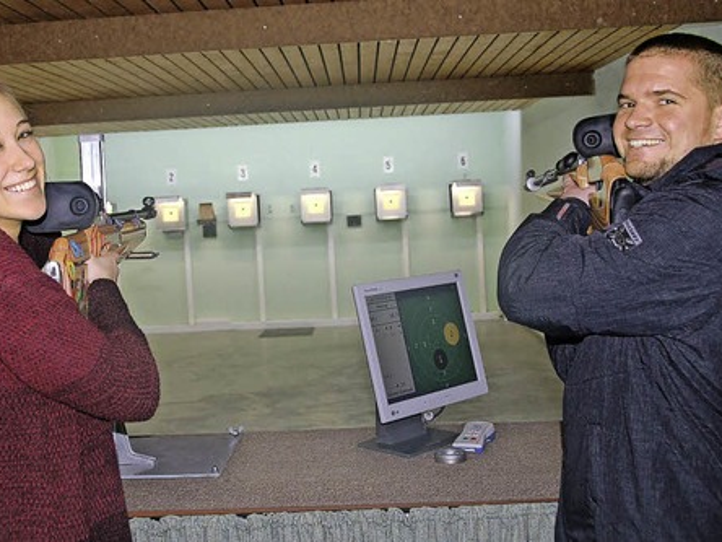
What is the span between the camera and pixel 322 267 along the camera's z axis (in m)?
8.24

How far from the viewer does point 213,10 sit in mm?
3335

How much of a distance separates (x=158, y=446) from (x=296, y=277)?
616 cm

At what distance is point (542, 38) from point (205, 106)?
226 centimetres

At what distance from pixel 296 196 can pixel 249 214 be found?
1.78 ft

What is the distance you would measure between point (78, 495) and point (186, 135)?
7.65 meters

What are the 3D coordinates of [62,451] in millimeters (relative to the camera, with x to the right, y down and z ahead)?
(-419, 254, 1096)

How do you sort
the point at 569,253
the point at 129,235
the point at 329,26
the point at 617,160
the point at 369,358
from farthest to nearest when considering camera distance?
the point at 329,26
the point at 369,358
the point at 129,235
the point at 617,160
the point at 569,253

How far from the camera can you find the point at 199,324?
27.1 feet

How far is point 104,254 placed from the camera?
1.34 meters

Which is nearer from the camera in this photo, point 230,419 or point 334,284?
point 230,419

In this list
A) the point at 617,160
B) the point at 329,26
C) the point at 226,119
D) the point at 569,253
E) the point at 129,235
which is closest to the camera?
the point at 569,253

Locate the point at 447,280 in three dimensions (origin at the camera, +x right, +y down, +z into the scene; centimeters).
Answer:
(24, 3, 222)

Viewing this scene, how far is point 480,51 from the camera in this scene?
407cm

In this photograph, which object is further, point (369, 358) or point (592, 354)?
point (369, 358)

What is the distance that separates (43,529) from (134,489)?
80cm

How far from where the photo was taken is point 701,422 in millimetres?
1086

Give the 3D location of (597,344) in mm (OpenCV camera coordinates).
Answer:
(349, 108, 1183)

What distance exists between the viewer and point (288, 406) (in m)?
5.43

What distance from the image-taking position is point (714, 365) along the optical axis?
1074 millimetres

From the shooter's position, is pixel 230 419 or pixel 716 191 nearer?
pixel 716 191

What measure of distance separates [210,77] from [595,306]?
3738 millimetres

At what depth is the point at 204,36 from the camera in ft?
11.0
